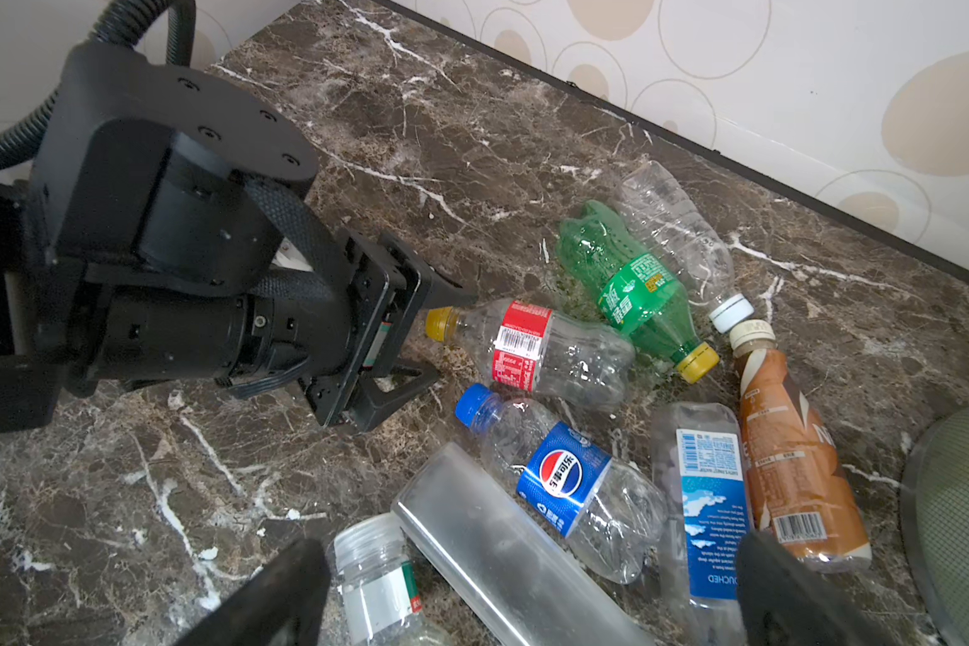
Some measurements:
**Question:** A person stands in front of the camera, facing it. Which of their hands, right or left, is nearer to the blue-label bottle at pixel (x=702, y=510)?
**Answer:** left

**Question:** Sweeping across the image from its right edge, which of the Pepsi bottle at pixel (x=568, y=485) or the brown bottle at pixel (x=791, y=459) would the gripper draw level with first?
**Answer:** the brown bottle

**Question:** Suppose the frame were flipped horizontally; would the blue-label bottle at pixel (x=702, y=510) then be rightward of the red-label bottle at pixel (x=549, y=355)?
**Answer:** no

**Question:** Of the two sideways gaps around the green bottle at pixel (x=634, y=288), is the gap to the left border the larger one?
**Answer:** yes

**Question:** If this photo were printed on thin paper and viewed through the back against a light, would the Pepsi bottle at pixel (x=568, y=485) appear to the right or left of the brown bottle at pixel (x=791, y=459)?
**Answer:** right

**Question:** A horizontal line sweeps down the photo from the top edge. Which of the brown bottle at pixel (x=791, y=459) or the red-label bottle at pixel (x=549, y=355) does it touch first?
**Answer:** the red-label bottle

